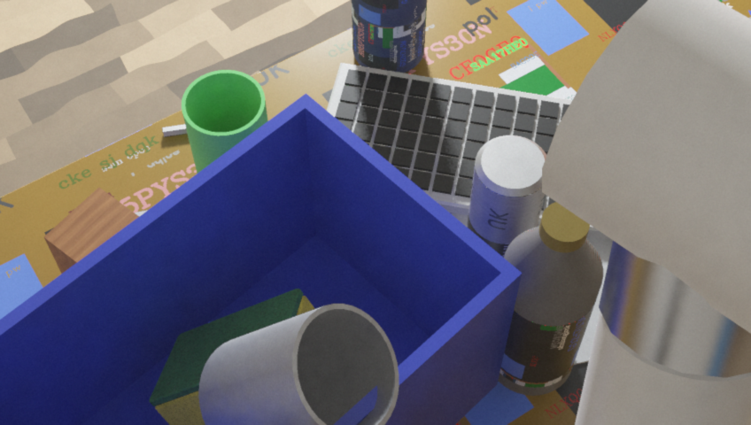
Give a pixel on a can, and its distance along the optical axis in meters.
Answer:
[506, 190], 0.770 meters

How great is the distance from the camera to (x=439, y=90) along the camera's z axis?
3.166ft

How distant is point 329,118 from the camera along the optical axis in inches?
29.79

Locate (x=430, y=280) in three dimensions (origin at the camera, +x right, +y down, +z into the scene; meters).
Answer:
(0.039, 0.048, 0.782)

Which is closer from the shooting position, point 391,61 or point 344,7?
point 391,61

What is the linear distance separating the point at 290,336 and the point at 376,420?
0.237 ft

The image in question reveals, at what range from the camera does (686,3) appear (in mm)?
384

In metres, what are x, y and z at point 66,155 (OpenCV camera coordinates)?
(-0.484, -0.090, 1.740)

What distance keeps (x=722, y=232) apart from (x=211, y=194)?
1.452 ft

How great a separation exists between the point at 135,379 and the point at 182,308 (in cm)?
6.9

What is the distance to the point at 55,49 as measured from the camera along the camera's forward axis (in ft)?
6.095

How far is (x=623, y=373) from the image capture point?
42.8 centimetres

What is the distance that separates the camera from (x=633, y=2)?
1.047 m

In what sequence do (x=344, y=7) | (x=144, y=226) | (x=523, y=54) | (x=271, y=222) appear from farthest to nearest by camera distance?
(x=344, y=7), (x=523, y=54), (x=271, y=222), (x=144, y=226)

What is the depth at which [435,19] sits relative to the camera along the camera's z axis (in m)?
1.036

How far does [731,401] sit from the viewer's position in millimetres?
419

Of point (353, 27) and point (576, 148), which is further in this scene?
point (353, 27)

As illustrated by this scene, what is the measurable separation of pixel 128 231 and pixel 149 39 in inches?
48.08
